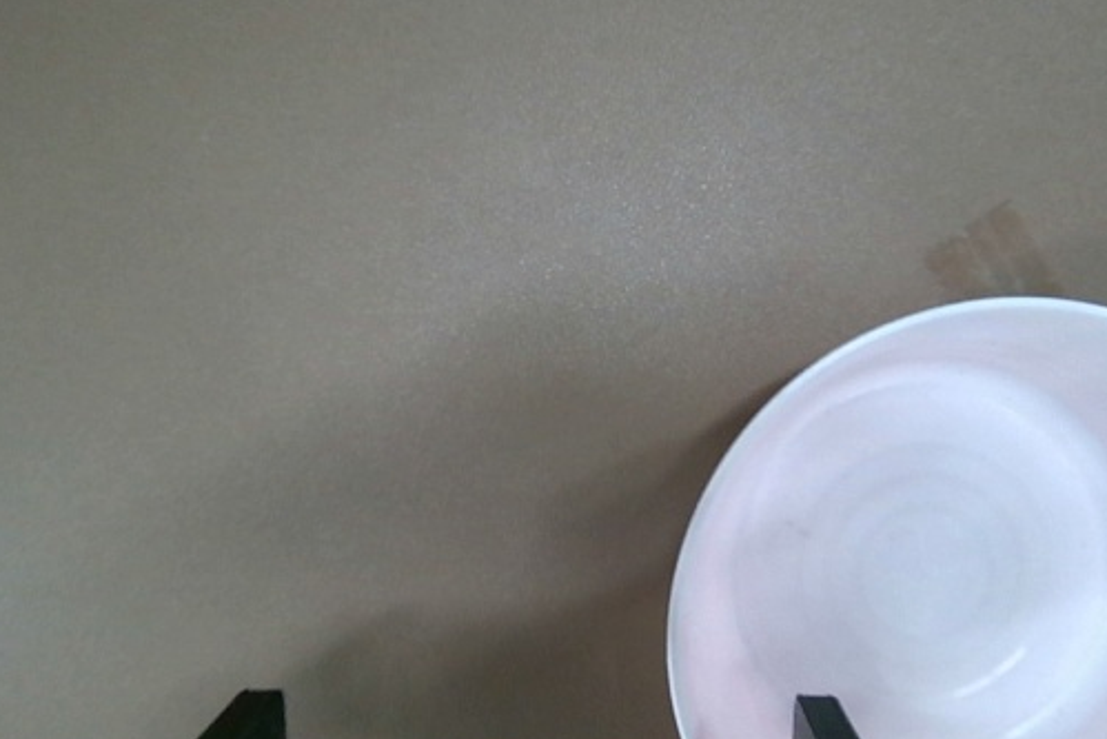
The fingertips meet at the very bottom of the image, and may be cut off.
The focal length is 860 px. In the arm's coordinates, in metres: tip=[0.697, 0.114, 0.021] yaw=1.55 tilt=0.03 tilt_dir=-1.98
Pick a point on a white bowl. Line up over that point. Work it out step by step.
White bowl: at (1006, 527)
Spot straight below the gripper: (553, 659)
Error right in the picture ≈ 0.098 m
Error up in the picture ≈ 0.029 m
Picture right, in the arm's axes = (cos(yaw), sin(yaw)) = (cos(1.55), sin(1.55)) = (0.021, 1.000)
Picture up, in the arm's axes = (-sin(yaw), cos(yaw)) = (-1.000, 0.021)
Move = error right × picture right + error up × picture up = 0.098 × (0.021, 1.000) + 0.029 × (-1.000, 0.021) = (-0.027, 0.099) m
Goal = tip + move = (0.697, 0.114) + (-0.027, 0.099) = (0.670, 0.213) m
Distance to move = √((-0.027)² + 0.099²) = 0.103 m
Already lined up (within 0.02 m)? 0.103 ≥ 0.02, so no
